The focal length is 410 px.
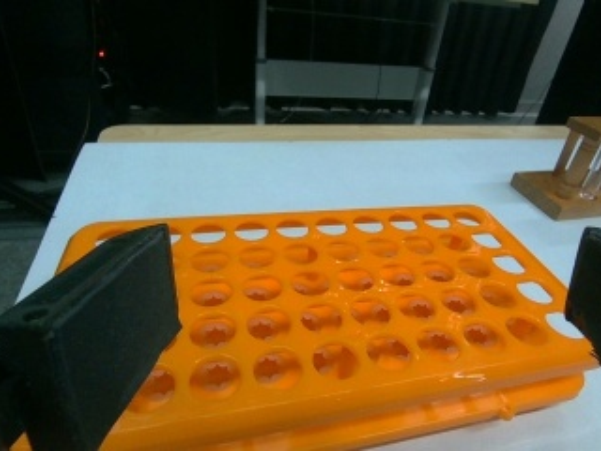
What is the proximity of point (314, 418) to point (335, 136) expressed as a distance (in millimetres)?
425

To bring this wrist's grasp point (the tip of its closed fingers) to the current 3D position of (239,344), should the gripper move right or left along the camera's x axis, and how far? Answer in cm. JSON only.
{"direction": "left", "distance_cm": 4.2}

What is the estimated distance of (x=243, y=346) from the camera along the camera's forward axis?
0.535ft

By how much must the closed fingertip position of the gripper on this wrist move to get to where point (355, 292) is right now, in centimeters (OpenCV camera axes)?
(0.8, 2.4, 7.9)

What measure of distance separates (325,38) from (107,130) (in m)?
1.697

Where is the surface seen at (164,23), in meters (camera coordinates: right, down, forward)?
(-0.533, -0.797, 1.652)

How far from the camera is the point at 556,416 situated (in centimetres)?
19.6

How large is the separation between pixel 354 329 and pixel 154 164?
0.915 feet

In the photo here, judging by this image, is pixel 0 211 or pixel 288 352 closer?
pixel 288 352

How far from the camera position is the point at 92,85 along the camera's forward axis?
131.5 cm

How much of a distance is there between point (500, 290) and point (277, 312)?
4.50 inches

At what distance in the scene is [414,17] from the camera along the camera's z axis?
6.652ft

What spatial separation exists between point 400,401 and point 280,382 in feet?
0.154

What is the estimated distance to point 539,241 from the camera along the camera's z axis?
1.065 ft

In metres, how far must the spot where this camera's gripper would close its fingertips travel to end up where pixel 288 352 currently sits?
0.070

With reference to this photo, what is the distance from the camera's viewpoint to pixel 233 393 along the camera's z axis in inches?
5.82

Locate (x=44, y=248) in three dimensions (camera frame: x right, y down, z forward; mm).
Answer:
(-166, 15, 278)

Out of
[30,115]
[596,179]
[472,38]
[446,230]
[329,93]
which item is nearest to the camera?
[446,230]

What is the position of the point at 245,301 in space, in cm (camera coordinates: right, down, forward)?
(-2.4, 3.4, 18.3)

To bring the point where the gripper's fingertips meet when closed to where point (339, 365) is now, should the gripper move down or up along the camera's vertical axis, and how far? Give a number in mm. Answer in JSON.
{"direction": "down", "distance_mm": 49}

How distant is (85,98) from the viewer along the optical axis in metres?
1.310

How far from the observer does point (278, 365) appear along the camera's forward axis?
0.161 m

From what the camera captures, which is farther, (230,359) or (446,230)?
(446,230)

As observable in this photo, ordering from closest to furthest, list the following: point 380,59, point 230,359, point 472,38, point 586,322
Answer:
point 586,322 → point 230,359 → point 380,59 → point 472,38

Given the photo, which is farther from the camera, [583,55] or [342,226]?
[583,55]

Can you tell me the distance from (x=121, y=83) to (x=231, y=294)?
187.4 cm

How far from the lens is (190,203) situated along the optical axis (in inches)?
13.08
